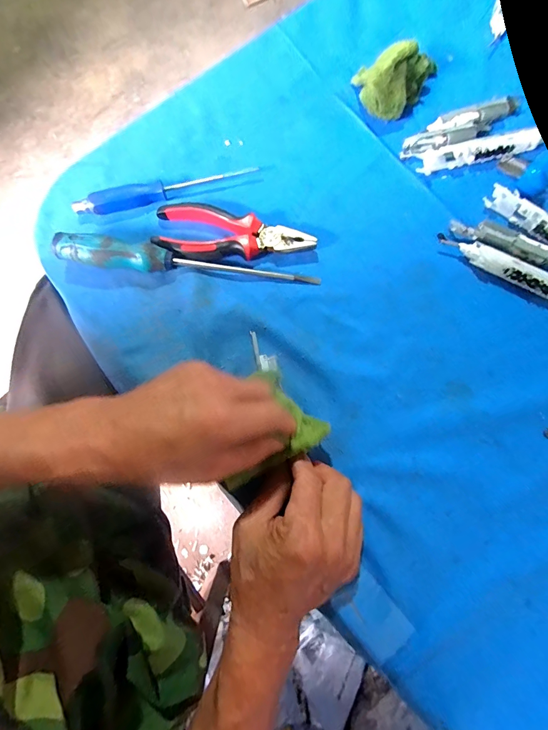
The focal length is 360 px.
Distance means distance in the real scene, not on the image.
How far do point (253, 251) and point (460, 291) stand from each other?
211mm

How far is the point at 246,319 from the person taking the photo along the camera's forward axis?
0.344m

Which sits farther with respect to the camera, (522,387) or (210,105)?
(210,105)

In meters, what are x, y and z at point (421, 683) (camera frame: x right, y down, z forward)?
(0.116, 0.251, 0.283)

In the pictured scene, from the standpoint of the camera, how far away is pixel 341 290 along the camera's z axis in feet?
1.183

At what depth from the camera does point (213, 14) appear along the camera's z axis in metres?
1.262

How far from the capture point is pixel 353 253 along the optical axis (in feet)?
1.216

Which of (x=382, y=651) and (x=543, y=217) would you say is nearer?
(x=382, y=651)

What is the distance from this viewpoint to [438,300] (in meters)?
0.360

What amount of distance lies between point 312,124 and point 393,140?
3.61 inches

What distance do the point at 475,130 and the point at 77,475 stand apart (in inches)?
19.59

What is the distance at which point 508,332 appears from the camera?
349 millimetres

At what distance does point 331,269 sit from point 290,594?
0.287m

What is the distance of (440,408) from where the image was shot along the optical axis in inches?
12.97

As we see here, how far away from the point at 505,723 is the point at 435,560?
12.4cm

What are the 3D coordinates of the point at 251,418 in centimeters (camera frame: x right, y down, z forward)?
(-1.5, 3.5, 23.7)

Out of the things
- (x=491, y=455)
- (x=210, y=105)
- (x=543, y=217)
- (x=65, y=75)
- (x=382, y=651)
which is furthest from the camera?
(x=65, y=75)

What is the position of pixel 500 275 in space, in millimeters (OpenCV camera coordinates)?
(223, -88, 354)

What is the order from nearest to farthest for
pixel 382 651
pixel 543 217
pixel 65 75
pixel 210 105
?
pixel 382 651
pixel 543 217
pixel 210 105
pixel 65 75

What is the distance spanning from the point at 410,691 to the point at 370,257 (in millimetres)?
377

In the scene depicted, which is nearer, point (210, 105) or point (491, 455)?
point (491, 455)

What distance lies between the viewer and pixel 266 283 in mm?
356

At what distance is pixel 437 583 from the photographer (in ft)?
0.994
